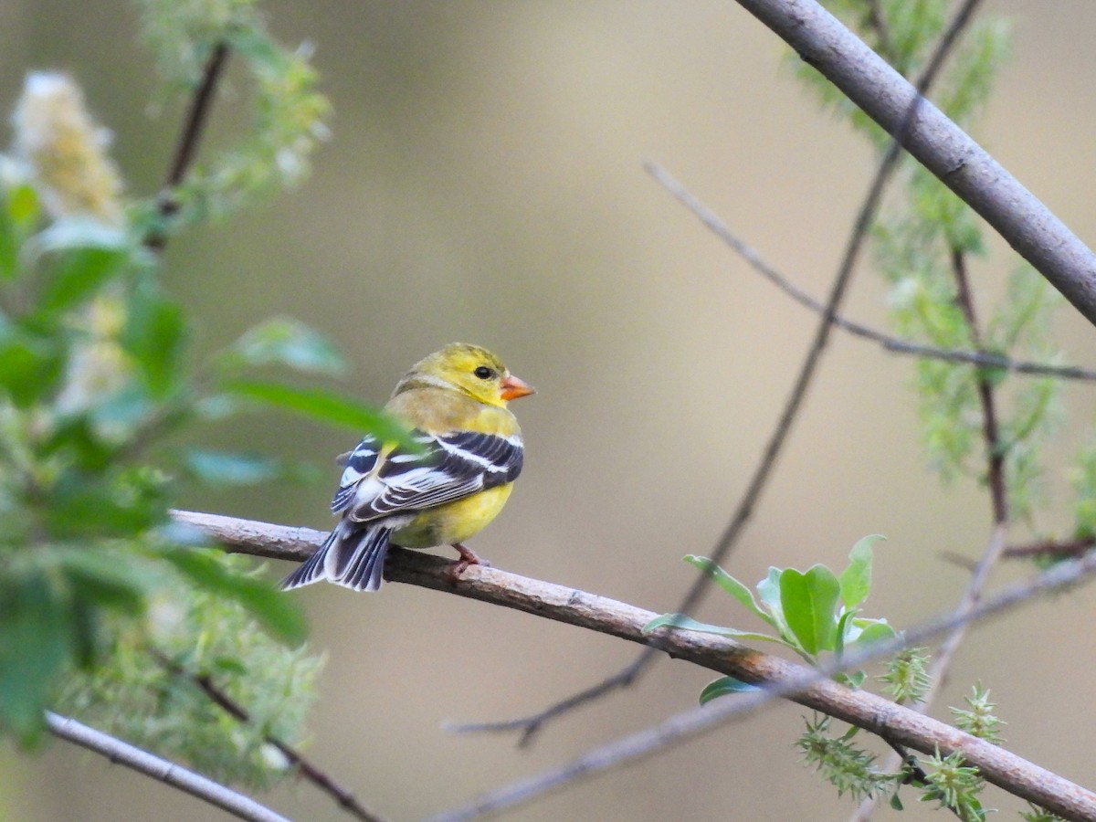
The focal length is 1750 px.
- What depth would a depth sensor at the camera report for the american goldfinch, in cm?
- Its depth is about 66.7cm.
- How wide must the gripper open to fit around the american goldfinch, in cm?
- About 5.9cm, judging by the image.
